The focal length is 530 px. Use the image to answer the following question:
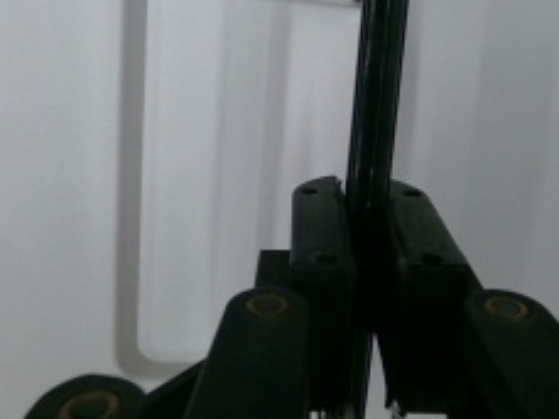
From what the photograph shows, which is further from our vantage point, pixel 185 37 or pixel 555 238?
pixel 555 238

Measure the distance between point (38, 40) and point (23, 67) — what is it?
14mm

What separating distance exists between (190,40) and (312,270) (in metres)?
0.21

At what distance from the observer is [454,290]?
75mm

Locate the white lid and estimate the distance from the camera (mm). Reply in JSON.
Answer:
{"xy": [540, 72], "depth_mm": 286}

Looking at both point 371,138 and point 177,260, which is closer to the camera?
point 371,138

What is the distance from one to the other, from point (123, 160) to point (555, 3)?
244 mm

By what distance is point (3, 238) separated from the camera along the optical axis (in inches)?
10.55

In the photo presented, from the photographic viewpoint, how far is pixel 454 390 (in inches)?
2.93

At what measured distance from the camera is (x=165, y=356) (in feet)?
0.97

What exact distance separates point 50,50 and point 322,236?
21.5cm

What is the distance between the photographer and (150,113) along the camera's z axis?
0.861ft

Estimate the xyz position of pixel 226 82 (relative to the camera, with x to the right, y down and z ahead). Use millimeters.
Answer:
(-26, -64, 263)

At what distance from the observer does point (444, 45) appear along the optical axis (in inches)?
10.81

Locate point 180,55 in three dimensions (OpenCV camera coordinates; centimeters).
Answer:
(-4.8, -7.5, 25.7)

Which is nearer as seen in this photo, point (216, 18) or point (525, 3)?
point (216, 18)

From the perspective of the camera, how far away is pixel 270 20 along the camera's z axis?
0.849ft

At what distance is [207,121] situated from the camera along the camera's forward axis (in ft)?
0.87

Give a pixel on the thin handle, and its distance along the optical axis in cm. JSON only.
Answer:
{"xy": [378, 72], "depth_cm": 8.8}
